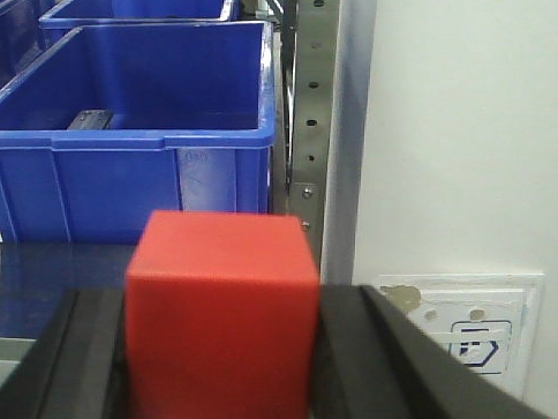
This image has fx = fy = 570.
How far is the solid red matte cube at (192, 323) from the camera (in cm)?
9.3
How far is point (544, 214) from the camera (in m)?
0.82
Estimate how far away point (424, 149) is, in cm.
81.0
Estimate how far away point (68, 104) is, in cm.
90.3
